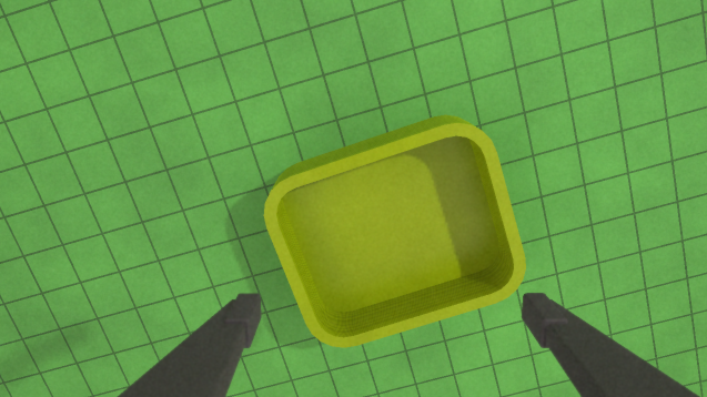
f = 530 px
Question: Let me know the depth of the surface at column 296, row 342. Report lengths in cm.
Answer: 27.4 centimeters

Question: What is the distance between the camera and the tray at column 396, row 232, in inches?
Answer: 10.0 inches

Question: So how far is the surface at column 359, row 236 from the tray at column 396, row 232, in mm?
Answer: 18 millimeters

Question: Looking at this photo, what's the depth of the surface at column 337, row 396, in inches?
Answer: 11.1 inches

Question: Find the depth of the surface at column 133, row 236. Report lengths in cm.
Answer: 25.8 centimeters

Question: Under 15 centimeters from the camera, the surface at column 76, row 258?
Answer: no

